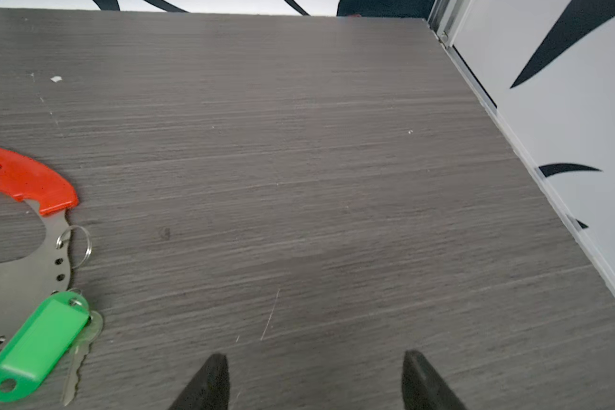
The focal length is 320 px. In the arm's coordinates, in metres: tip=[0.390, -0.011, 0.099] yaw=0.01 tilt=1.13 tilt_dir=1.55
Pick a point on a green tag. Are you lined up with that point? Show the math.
Green tag: at (38, 347)
Spot straight below the gripper: (299, 403)
Error right in the picture ~ -0.127 m
Error up in the picture ~ 0.020 m
Picture right, in the arm's axes = (cos(yaw), sin(yaw)) = (cos(0.01), sin(0.01)) = (1.000, 0.010)
Picture up, in the arm's axes = (-sin(yaw), cos(yaw)) = (-0.010, 1.000)
Move = error right * picture right + error up * picture up = -0.127 * (1.000, 0.010) + 0.020 * (-0.010, 1.000) = (-0.127, 0.019) m
Goal = tip + move = (0.390, -0.011) + (-0.127, 0.019) = (0.263, 0.008) m
Distance to move = sqrt((-0.127)**2 + 0.019**2) = 0.128 m
Lined up (within 0.02 m)? 0.128 >= 0.02, so no
